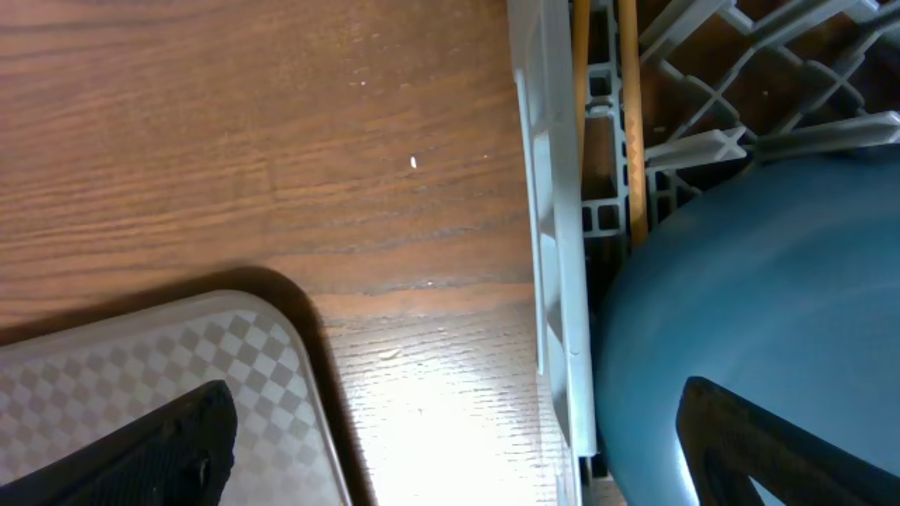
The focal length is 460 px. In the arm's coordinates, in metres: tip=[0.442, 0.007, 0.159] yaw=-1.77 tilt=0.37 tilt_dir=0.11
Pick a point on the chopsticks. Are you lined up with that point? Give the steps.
Chopsticks: pixel (632, 101)
Spot straight below the gripper: (482, 290)
Gap right in the image ≈ 0.071 m
Gap up in the image ≈ 0.097 m
Image right, in the arm's axes = (cos(yaw), sin(yaw)) = (cos(-1.77), sin(-1.77)) = (-0.198, -0.980)
Image up, in the arm's axes = (-sin(yaw), cos(yaw)) = (0.980, -0.198)
Move = gap right * image right + gap up * image up = 0.071 * (-0.198, -0.980) + 0.097 * (0.980, -0.198) = (0.081, -0.089) m
New position = tip + move = (0.442, 0.007) + (0.081, -0.089) = (0.523, -0.082) m
Distance to move = sqrt(0.081^2 + (-0.089)^2) = 0.120 m
Lined up (within 0.02 m)? 0.120 >= 0.02, so no
